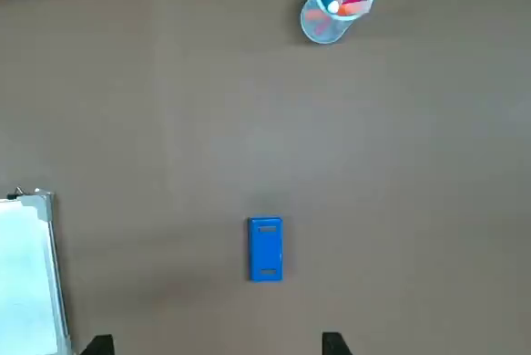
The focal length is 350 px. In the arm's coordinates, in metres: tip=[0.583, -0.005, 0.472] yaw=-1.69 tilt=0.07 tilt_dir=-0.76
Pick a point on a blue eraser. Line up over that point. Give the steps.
Blue eraser: at (264, 228)
Where the gripper would land: (226, 226)
Error right in the picture ≈ 0.064 m
Error up in the picture ≈ -0.002 m
Picture right, in the arm's axes = (cos(yaw), sin(yaw)) = (cos(-1.69), sin(-1.69)) = (-0.119, -0.993)
Picture up, in the arm's axes = (-sin(yaw), cos(yaw)) = (0.993, -0.119)
Move = error right × picture right + error up × picture up = 0.064 × (-0.119, -0.993) + (-0.002) × (0.993, -0.119) = (-0.010, -0.063) m
Target = tip + move = (0.583, -0.005) + (-0.010, -0.063) = (0.573, -0.068) m
Length of the move = √((-0.010)² + (-0.063)²) = 0.064 m
Lined up before the move (within 0.02 m)? 0.064 ≥ 0.02, so no
